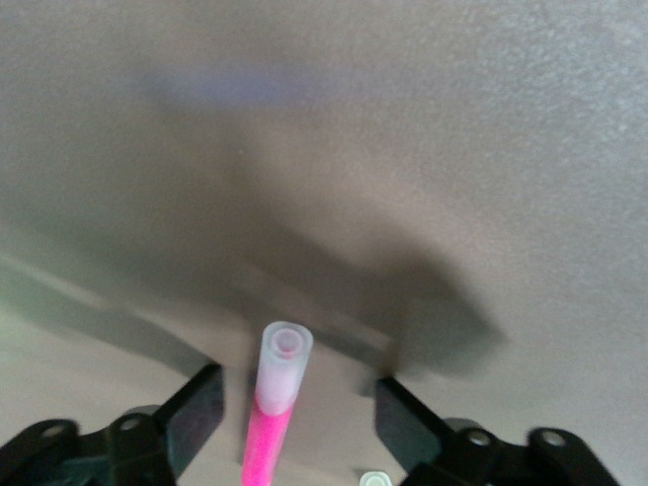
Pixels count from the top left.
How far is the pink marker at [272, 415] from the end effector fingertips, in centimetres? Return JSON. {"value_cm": 2.5}
